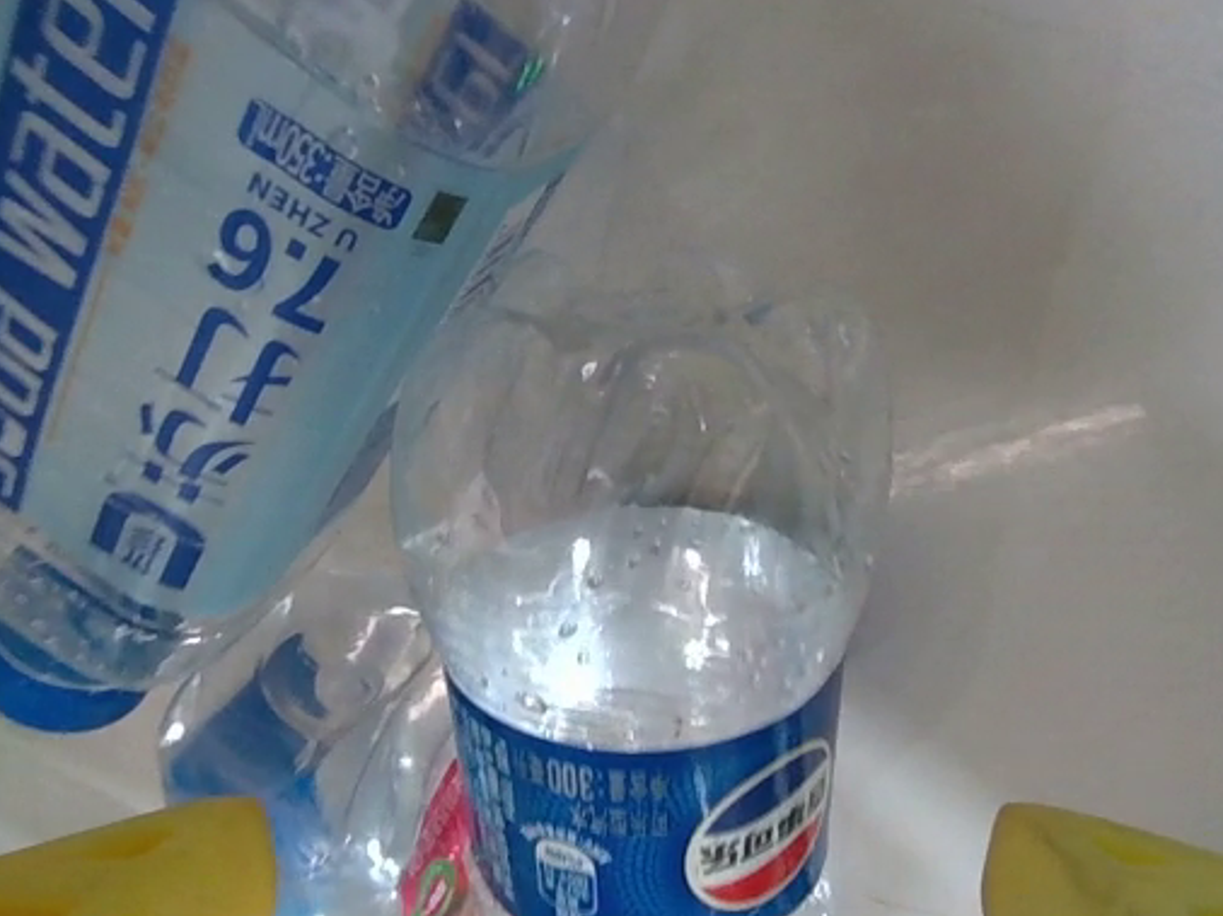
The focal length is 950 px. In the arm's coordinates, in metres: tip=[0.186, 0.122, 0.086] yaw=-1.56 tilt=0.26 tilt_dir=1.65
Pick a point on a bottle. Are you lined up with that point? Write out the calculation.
Bottle: pixel (615, 554)
Spot straight below the gripper: (672, 732)
Gap right in the picture: about -0.009 m
Gap up in the picture: about 0.018 m
Picture right, in the arm's axes = (cos(yaw), sin(yaw)) = (cos(-1.56), sin(-1.56)) = (0.011, -1.000)
Picture up, in the arm's axes = (-sin(yaw), cos(yaw)) = (1.000, 0.011)
Move = gap right * picture right + gap up * picture up = -0.009 * (0.011, -1.000) + 0.018 * (1.000, 0.011) = (0.018, 0.009) m
New position = tip + move = (0.186, 0.122) + (0.018, 0.009) = (0.204, 0.131) m
Length of the move = sqrt(0.018^2 + 0.009^2) = 0.02012 m
Lined up (within 0.02 m)? 0.02012 >= 0.02, so no
